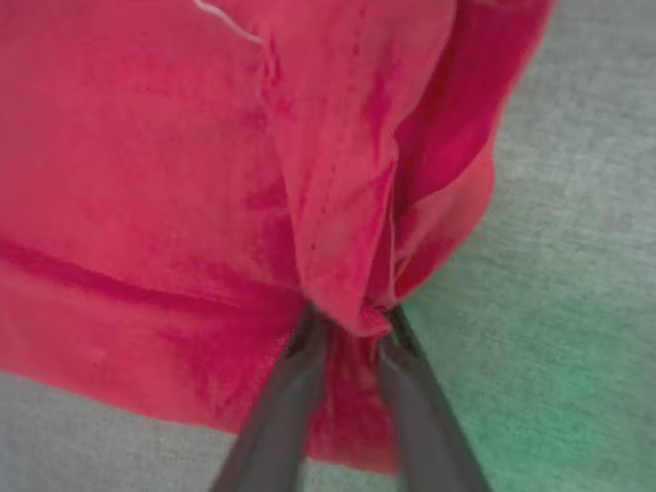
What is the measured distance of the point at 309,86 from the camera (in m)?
0.072

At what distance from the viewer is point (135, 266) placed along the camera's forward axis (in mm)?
94

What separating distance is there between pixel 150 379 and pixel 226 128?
0.242 feet

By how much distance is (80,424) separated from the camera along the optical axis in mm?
123

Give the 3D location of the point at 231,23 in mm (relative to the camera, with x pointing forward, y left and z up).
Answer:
(73, 20, 46)

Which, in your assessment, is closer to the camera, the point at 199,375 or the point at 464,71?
the point at 464,71

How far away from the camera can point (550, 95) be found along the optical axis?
2.78 inches

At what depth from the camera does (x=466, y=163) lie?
67 millimetres

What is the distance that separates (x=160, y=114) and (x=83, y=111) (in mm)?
21

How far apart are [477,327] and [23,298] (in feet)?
0.418

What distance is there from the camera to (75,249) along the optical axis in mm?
97

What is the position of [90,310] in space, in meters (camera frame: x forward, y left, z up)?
(0.100, 0.066, -0.018)

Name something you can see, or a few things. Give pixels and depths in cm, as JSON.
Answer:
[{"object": "garment", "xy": [100, 165], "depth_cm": 8.8}]

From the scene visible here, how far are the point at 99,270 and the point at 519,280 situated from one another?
0.106 m

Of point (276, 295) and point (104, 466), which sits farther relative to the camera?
point (104, 466)

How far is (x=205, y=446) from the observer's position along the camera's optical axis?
0.106 metres

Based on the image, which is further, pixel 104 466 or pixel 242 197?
pixel 104 466

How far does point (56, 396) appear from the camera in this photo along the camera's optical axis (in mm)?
122
